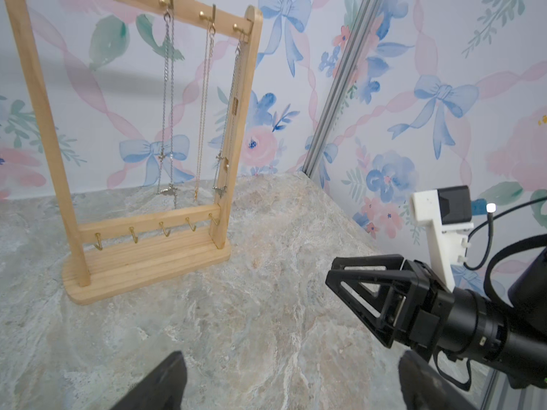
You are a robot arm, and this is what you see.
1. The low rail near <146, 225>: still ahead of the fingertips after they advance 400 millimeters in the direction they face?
Nope
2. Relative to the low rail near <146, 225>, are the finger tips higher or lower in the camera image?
Lower
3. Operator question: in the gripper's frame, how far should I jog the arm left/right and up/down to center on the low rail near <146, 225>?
Left by 224 millimeters / down by 83 millimeters
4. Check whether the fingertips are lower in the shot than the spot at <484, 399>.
Nope
